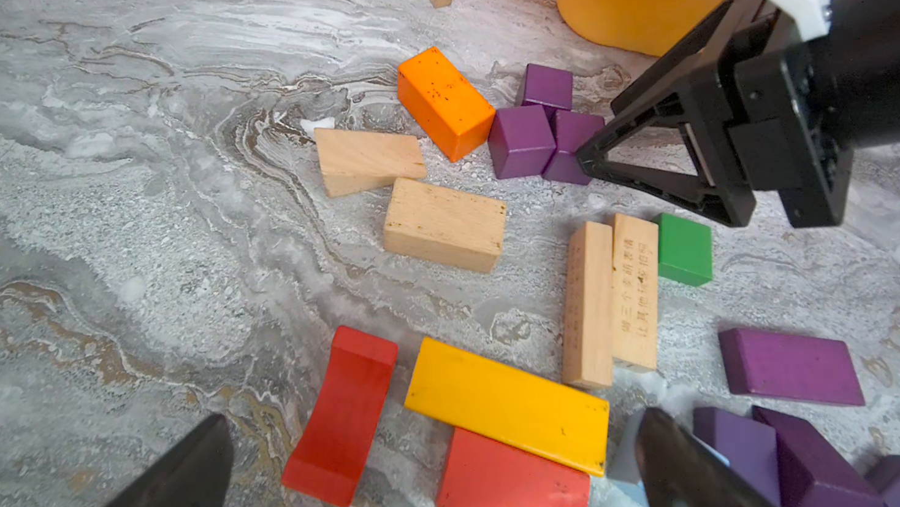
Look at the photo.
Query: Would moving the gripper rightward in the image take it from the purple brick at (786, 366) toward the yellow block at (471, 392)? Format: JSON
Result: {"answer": "no"}
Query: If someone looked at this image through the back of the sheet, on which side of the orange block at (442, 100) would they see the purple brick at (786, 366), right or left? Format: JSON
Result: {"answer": "left"}
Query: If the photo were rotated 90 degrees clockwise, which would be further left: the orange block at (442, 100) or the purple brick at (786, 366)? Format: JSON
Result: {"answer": "the purple brick"}
